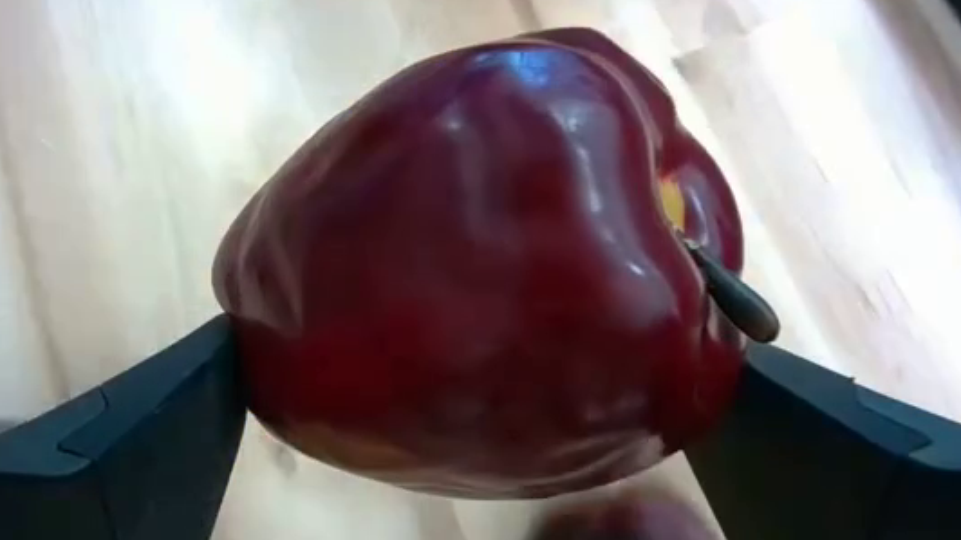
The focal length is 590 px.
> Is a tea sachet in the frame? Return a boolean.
false
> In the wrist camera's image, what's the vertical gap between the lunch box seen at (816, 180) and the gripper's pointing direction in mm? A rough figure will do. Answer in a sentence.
I don't see any lunch box in this image.
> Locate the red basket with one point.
This image doesn't seem to have a red basket in it.
